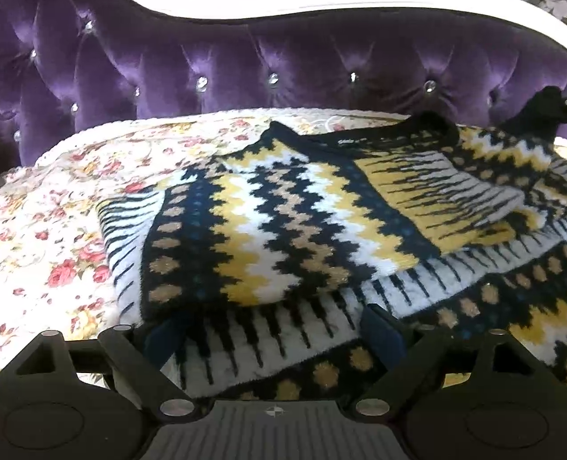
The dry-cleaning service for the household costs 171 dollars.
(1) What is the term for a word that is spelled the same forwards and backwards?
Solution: Such a word is called a palindrome.
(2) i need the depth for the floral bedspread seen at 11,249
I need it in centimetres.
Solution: Roughly 19.4 cm from the viewpoint.
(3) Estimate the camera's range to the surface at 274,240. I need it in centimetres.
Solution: 17.2 cm from the camera.
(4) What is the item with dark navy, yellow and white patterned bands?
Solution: A knitted sweater
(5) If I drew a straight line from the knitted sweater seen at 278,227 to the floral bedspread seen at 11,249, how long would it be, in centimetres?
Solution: Best guess: 21.0 cm.
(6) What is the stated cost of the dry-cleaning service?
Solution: The stated cost of the dry-cleaning service is 171 dollars.
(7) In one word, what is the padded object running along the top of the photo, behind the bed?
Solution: Headboard
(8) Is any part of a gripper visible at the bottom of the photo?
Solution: Yes, black gripper parts are visible at the bottom of the photo.
